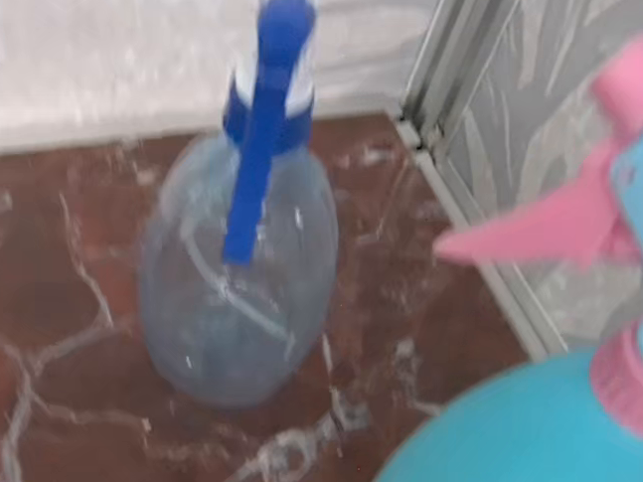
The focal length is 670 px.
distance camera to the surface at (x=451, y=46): 51 cm
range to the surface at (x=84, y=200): 38 cm
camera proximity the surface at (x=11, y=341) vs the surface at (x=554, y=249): The surface at (x=554, y=249)
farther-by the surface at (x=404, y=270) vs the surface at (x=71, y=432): 12 cm
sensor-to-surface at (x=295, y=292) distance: 28 cm
